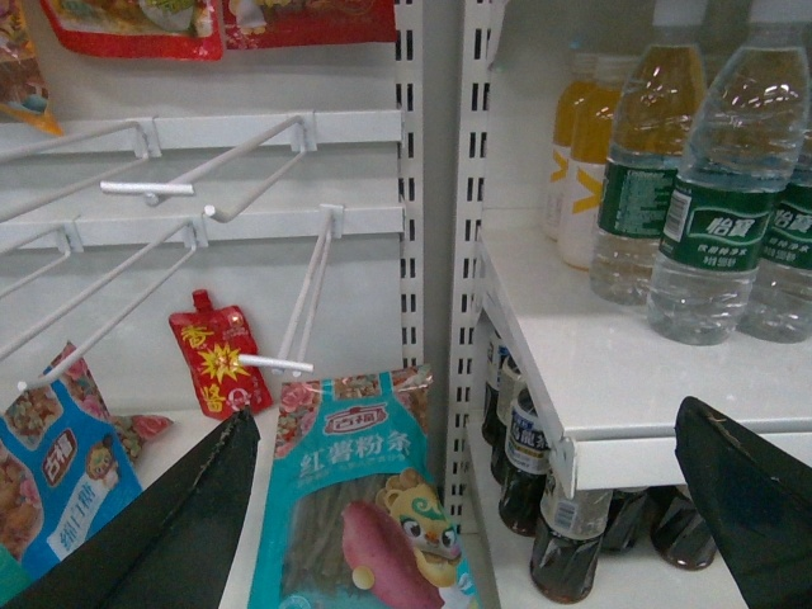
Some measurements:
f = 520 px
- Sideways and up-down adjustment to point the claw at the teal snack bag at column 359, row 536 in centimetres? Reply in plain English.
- About 5.8 centimetres to the left and 32.6 centimetres down.
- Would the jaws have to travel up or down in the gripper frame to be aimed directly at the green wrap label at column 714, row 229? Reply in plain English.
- In the end effector's frame, the vertical direction toward the green wrap label at column 714, row 229 is down.
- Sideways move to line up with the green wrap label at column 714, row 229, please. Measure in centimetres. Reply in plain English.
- Should be 18.5 centimetres to the right.
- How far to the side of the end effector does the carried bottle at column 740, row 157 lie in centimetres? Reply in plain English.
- Just about 18.9 centimetres to the right.
